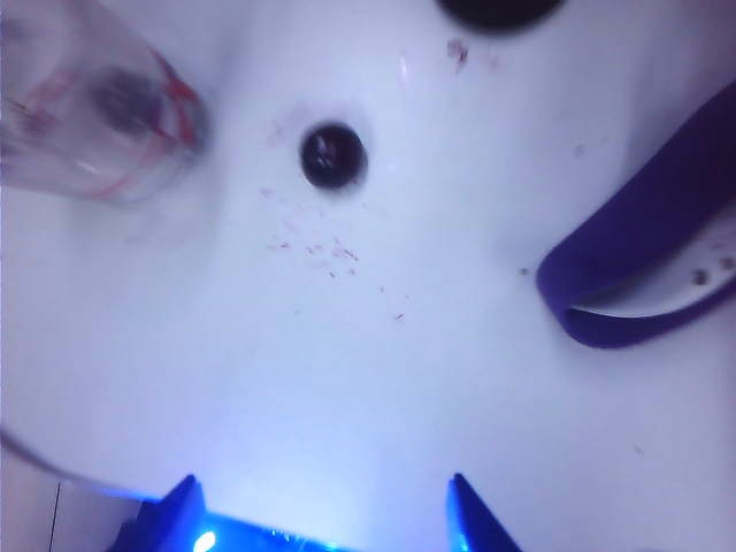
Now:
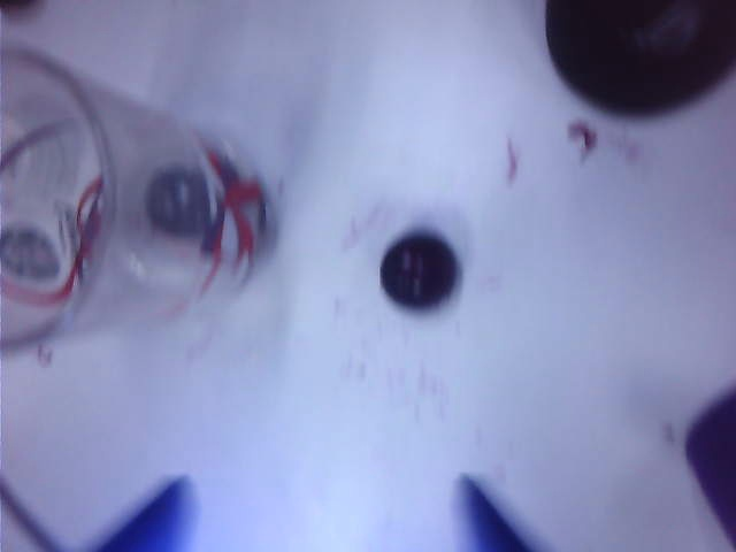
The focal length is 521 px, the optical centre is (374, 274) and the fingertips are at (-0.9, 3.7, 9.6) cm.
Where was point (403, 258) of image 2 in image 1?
[318, 141]
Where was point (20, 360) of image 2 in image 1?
out of view
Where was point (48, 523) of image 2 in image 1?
out of view
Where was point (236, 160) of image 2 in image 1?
[175, 69]
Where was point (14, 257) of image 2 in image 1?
out of view
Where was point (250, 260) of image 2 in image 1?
[187, 152]
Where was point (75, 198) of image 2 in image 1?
[29, 91]
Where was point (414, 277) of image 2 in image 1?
[328, 158]
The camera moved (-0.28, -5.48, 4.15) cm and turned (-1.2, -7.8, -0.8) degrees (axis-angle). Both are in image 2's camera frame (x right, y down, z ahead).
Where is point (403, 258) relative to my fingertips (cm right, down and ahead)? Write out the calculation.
In image 1: (318, 141)
Lens distortion: small
With the camera's turn undone = (318, 141) rotated by (1.2, 7.8, 0.8) degrees = (391, 130)
Shift in y = 130 − 258 = -128 px
Pixels from centre = 130 − 274 = -144 px
Depth = (focal length × move down − pixels from centre × move ahead) ÷ shift = (521 × (-5.48) − (-144) × 4.15) ÷ (-128) = (-2855.08 − (-597.6)) ÷ (-128) = -2257.48 ÷ (-128) = 17.6 cm
Right of the camera = (x − centre x) × depth ÷ focal length = (403 − 374) × 17.6 ÷ 521 = 1.0 cm
Down from the camera = (y − centre y) × depth ÷ focal length = (258 − 274) × 17.6 ÷ 521 = -0.5 cm
Offset = (right, down, depth) − fingertips = (1.0, -0.5, 17.6) − (-0.9, 3.7, 9.6) = (1.9, -4.2, 8.0) cm
Between the fingers? no
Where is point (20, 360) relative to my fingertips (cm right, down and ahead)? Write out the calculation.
In image 1: out of view, so can't triangulate
Depth by eye ≈ 25.6 cm
Right of the camera = (x − centre x) × depth ÷ focal length = (20 − 374) × 25.6 ÷ 521 = -17.4 cm
Down from the camera = (y − centre y) × depth ÷ focal length = (360 − 274) × 25.6 ÷ 521 = 4.2 cm
Offset = (right, down, depth) − fingertips = (-17.4, 4.2, 25.6) − (-0.9, 3.7, 9.6) = (-16.5, 0.5, 16.0) cm
Between the fingers? no
